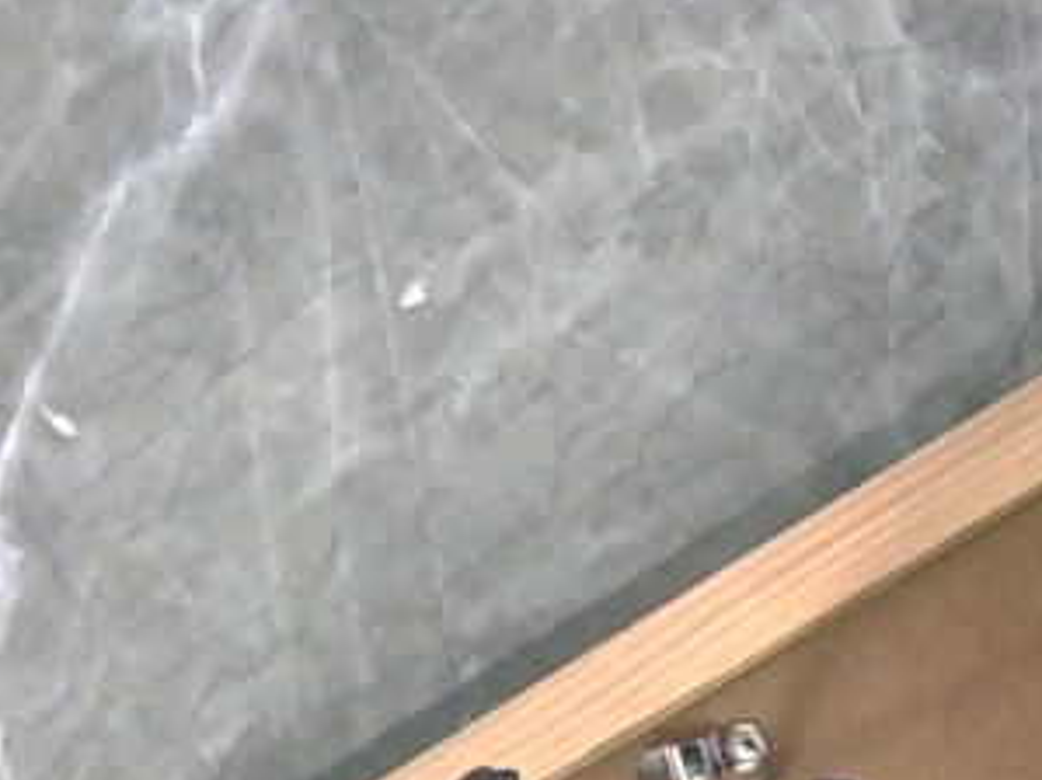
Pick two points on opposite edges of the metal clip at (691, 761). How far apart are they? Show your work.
True span ≈ 2.3 cm
Edges: (640, 774), (765, 743)
Apparent span = √((765 − 640)² + (774 − 743)²) = 129 px
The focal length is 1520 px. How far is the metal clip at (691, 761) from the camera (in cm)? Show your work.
Distance from the camera = focal length × true span / apparent span = 1520 × 2.3 / 129 = 27.1 cm
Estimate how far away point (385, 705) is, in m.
0.284
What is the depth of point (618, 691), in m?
0.258
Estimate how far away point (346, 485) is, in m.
0.284
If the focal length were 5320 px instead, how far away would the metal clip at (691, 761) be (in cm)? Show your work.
Distance from the camera = focal length × true span / apparent span = 5320 × 2.3 / 129 = 94.9 cm
